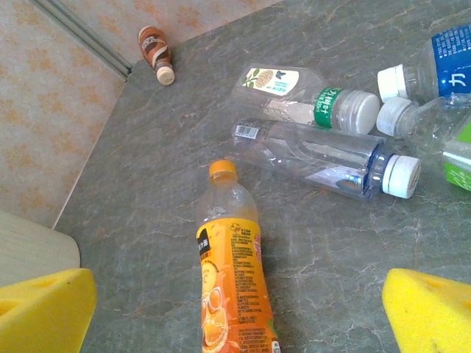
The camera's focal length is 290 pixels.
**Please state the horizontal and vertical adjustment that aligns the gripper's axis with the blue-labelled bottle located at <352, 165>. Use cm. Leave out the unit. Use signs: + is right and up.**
[9.0, -2.1]

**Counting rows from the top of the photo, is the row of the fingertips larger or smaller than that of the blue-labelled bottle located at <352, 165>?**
larger

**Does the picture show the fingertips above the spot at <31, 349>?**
yes

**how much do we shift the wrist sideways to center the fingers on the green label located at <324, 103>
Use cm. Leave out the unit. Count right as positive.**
8.2

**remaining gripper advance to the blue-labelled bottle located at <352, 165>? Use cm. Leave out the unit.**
13.9

